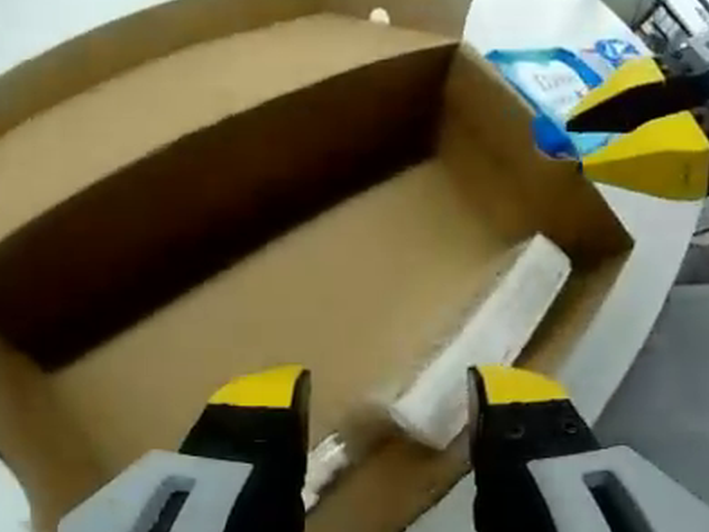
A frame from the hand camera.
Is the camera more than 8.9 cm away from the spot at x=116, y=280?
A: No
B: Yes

B

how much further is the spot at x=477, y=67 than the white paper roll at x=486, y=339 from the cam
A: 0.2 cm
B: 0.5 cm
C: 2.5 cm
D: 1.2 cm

C

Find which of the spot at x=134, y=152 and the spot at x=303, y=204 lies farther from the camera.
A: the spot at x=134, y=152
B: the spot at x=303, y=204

B

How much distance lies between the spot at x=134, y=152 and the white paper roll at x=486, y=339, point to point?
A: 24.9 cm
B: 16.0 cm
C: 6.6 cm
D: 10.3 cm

B

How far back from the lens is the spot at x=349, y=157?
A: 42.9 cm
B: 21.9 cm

B

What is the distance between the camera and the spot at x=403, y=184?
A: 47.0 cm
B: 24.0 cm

B

